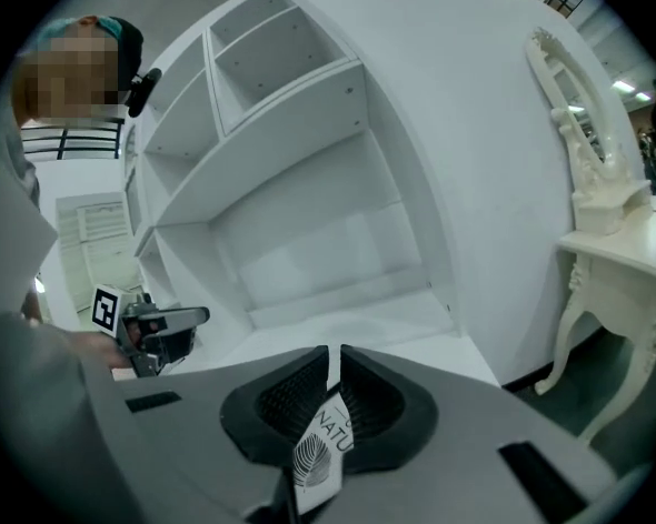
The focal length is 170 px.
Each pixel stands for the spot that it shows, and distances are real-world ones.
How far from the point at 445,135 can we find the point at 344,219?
1.233 feet

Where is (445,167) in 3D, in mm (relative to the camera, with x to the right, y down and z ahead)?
(308, -252, 353)

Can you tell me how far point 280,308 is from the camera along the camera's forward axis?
0.609 metres

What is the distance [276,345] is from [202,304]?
0.993 feet

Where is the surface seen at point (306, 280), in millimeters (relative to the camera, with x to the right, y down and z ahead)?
(-76, 64, 582)

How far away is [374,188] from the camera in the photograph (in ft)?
1.462

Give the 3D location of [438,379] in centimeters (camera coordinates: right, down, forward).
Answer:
(4.8, 5.1, 5.6)

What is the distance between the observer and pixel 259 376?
0.063 meters

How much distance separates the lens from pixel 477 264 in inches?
15.07

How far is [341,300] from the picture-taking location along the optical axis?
21.03 inches

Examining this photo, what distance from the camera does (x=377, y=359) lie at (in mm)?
85

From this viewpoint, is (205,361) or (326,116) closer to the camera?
(326,116)

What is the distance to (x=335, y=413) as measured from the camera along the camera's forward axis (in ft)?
0.680

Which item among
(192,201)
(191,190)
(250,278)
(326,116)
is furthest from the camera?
(250,278)

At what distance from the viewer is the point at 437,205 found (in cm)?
20.7

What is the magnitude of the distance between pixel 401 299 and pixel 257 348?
0.485 metres

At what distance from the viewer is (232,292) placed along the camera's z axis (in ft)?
2.104

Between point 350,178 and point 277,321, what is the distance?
1.878ft

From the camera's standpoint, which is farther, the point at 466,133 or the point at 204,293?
the point at 204,293

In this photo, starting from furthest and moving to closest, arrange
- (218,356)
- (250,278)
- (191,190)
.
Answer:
(250,278)
(218,356)
(191,190)

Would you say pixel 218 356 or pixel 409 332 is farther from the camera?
pixel 218 356

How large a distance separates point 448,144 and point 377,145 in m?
0.196

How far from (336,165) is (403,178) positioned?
0.712 feet
